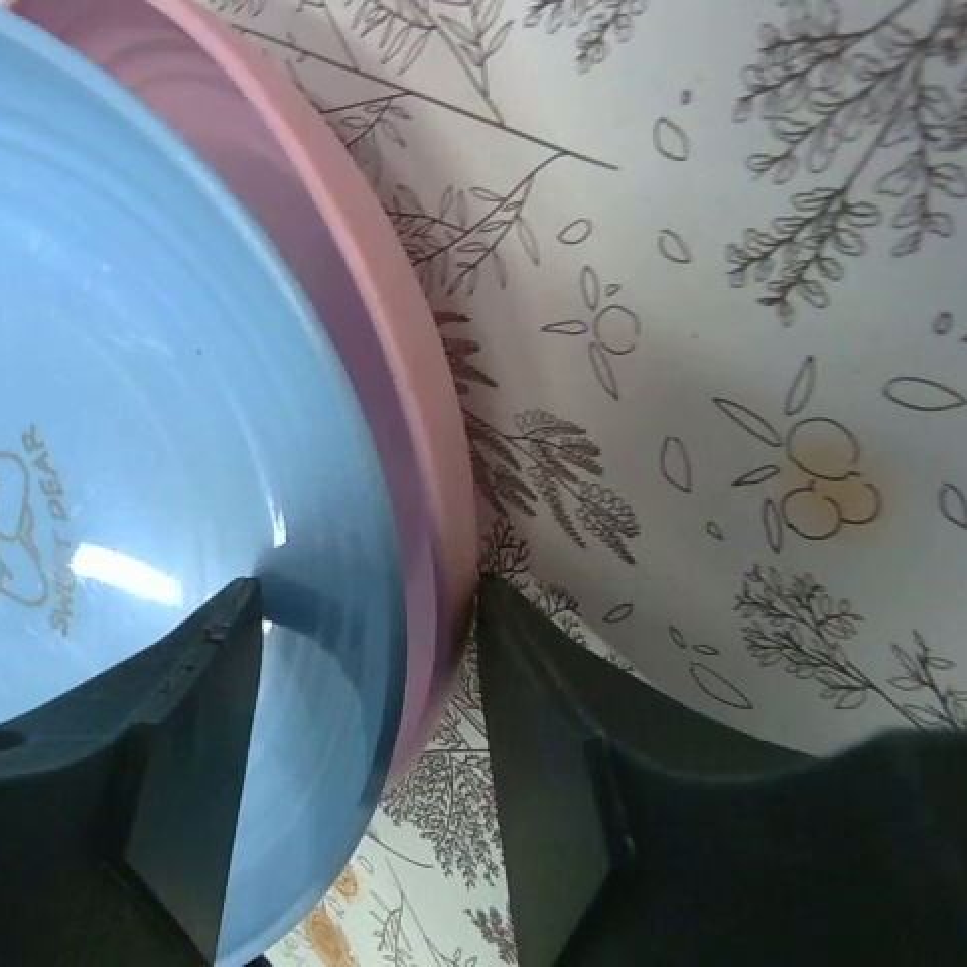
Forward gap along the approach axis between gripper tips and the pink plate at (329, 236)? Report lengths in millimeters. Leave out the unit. 22
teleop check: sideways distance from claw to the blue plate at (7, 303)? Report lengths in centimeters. left by 6.7
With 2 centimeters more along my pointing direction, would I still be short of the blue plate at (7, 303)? Yes.
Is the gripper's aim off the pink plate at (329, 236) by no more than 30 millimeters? No.
